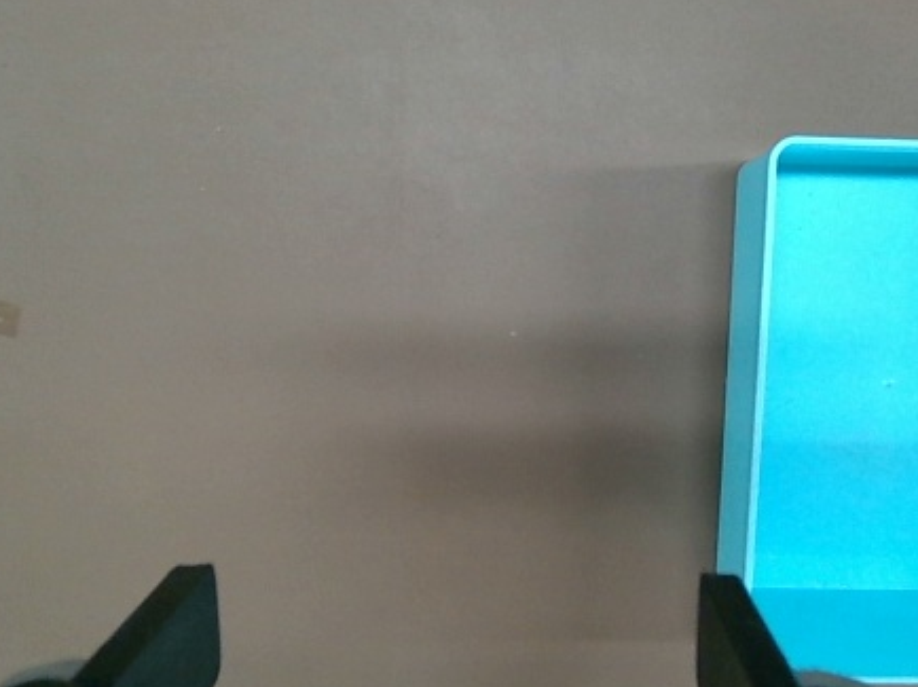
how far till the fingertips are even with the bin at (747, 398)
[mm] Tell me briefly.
322 millimeters more.
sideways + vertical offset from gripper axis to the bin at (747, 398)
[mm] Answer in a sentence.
It's 150 millimeters right and 40 millimeters down in the gripper's frame.
